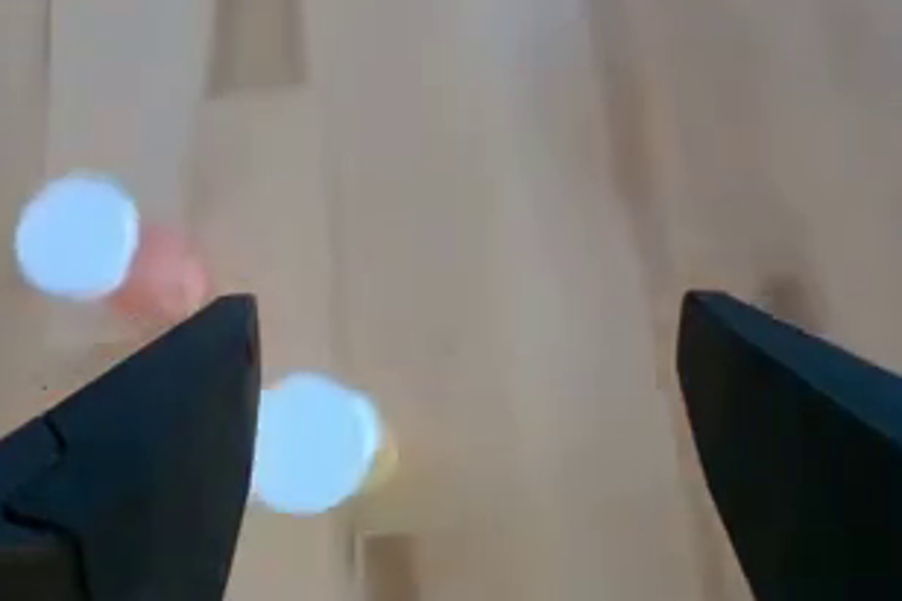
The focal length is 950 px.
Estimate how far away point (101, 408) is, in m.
0.074
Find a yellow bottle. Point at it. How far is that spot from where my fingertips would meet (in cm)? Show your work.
Where the fingertips would meet: at (486, 331), depth ≈ 10.9 cm
Yellow bottle: at (311, 444), depth ≈ 18.6 cm
Forward = object depth - fingertip depth = 18.6 - 10.9 = 7.7 cm
Right of the fingertips ≈ -2.7 cm
Down from the fingertips ≈ 3.5 cm
Distance = √(forward² + right² + down²) = √(7.7² + (-2.7)² + 3.5²) = 8.9 cm
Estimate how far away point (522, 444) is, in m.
0.236
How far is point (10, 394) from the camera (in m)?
0.258
